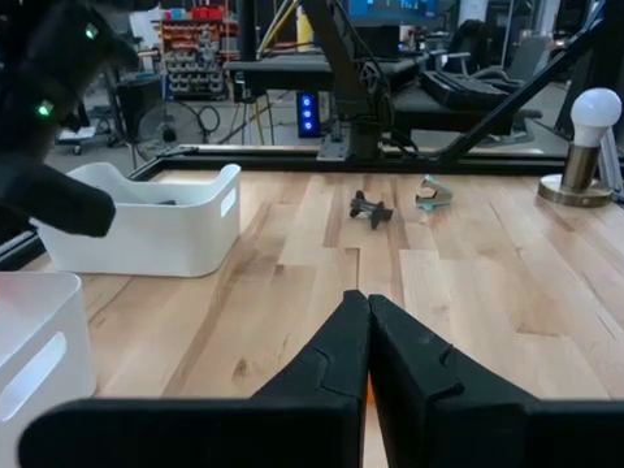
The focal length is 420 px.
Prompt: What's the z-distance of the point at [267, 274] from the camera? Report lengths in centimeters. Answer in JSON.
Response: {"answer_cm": 46.0}

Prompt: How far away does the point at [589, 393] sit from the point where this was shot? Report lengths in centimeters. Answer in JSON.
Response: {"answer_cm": 30.0}

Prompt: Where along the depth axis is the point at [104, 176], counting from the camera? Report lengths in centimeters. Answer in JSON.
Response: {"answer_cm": 54.1}

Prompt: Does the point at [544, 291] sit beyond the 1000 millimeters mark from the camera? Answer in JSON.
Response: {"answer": false}

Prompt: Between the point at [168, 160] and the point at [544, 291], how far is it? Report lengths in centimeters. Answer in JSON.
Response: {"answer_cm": 68.3}

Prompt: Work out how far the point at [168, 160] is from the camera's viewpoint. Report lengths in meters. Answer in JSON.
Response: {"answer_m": 0.823}

